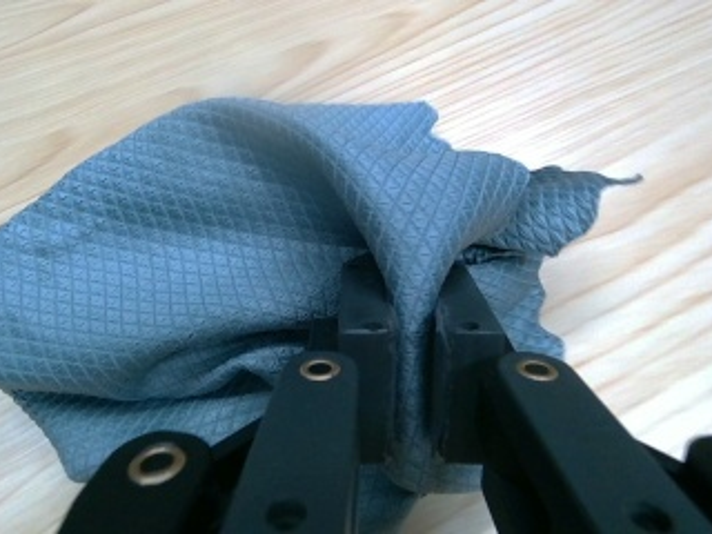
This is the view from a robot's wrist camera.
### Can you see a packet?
Nope

### Looking at this photo, would you say the cloth at (192, 248) is nearer to the camera than the point at (546, 410)?
Nope

